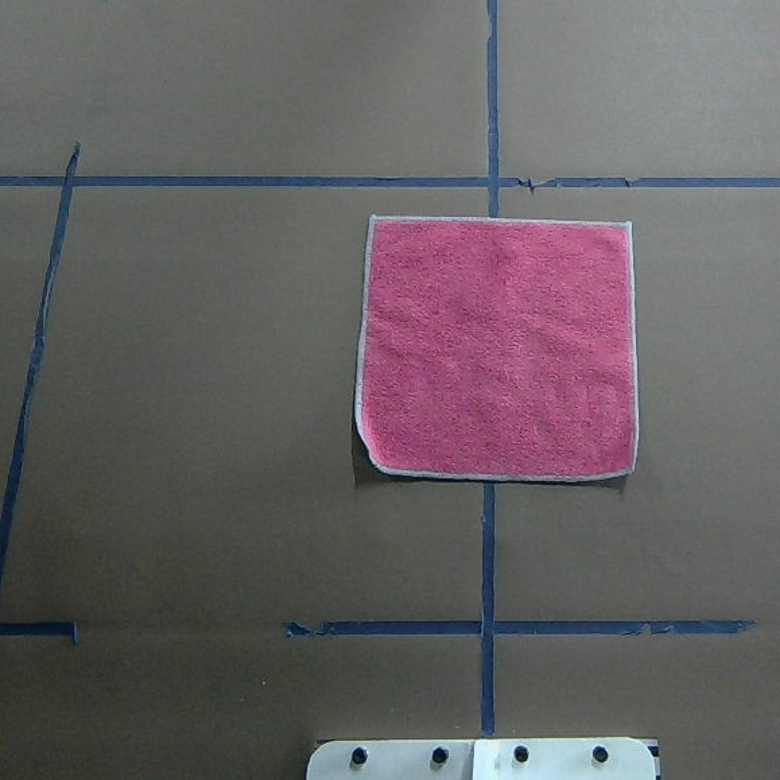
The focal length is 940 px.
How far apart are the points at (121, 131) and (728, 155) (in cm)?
58.6
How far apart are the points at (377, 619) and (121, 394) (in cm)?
29.7
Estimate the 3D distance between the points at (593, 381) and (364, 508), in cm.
22.3
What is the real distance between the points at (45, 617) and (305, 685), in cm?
21.8
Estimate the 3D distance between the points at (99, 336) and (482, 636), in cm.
42.7
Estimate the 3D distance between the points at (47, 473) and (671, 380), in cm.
53.8
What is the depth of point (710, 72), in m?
0.941
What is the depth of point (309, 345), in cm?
84.1
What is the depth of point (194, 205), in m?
0.889
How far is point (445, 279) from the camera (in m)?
0.858
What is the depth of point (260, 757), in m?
0.720
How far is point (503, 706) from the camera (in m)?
0.734
